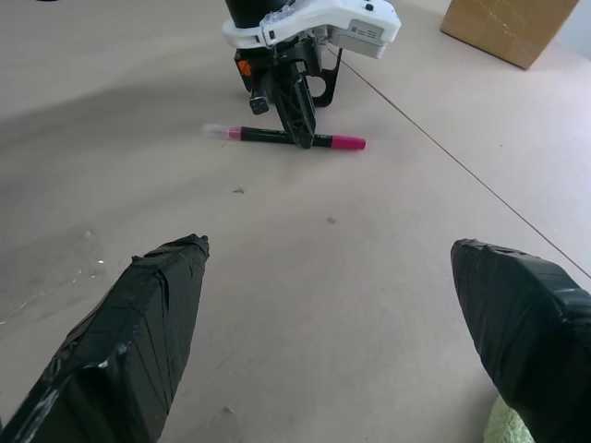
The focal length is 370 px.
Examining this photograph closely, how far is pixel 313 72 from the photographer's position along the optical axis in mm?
286

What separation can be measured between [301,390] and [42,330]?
0.152m

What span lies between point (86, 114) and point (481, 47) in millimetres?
511

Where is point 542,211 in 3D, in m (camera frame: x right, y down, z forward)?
(0.223, -0.009, 0.318)

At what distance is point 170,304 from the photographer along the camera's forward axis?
2.90 inches

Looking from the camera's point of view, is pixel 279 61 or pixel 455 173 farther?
pixel 455 173

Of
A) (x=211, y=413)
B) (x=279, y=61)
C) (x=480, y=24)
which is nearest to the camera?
(x=211, y=413)

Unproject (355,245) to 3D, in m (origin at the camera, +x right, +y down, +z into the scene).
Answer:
(0.048, 0.018, 0.269)

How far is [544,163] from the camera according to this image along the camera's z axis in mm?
362

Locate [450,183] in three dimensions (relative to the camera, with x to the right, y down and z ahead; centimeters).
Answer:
(14.3, -3.5, 32.6)

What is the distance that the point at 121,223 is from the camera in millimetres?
254

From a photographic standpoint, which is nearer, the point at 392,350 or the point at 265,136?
the point at 392,350

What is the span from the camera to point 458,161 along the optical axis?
0.348 meters

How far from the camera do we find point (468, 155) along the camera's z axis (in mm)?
355

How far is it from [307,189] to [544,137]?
11.30 inches

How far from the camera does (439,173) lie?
333 mm

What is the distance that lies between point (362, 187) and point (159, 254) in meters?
0.245

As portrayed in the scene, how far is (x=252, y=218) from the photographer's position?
0.273 meters

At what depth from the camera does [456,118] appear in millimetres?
393

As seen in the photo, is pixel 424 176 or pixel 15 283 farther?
pixel 424 176

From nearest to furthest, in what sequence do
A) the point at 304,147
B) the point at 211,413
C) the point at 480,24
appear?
the point at 211,413 < the point at 304,147 < the point at 480,24

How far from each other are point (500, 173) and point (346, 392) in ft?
0.851
